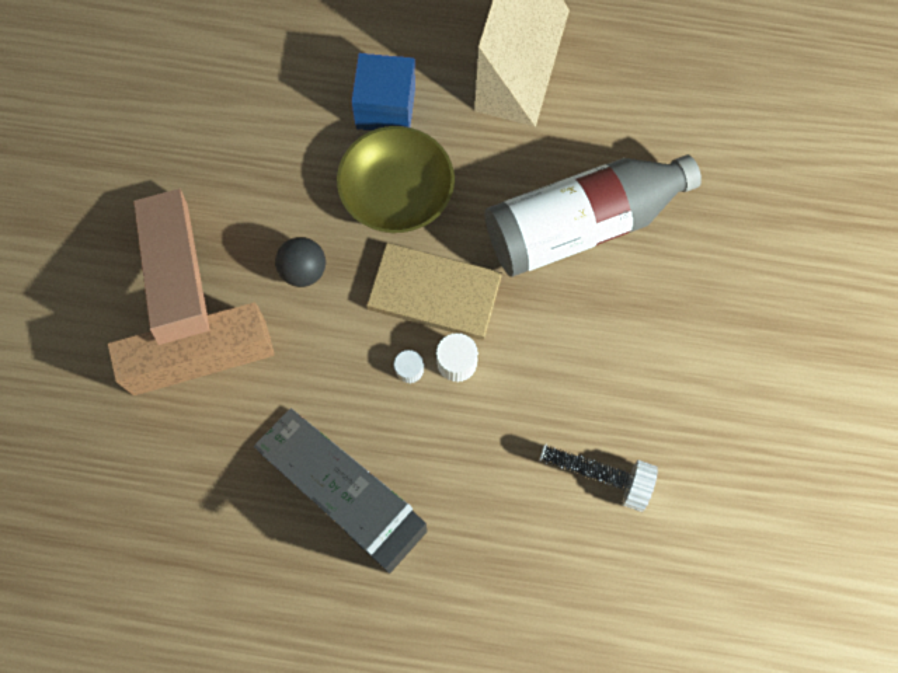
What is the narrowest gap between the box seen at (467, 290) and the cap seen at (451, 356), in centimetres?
Approximately 0.8 cm

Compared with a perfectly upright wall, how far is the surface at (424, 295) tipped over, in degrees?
Approximately 90 deg

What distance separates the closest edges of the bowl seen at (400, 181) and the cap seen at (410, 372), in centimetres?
Approximately 10.3 cm

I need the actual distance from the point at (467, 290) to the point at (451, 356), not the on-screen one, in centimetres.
Approximately 6.7 cm

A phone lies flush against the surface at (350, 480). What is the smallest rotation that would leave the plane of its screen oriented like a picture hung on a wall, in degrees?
Approximately 58 deg

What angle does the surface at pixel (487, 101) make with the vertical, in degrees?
Approximately 0 deg

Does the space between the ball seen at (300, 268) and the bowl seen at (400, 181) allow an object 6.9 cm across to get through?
No

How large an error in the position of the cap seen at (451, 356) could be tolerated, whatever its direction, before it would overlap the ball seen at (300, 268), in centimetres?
Approximately 11.8 cm

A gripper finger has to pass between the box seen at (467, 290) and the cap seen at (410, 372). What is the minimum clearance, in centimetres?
Approximately 2.9 cm

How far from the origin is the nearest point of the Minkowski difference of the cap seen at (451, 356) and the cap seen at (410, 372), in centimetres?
Approximately 1.2 cm

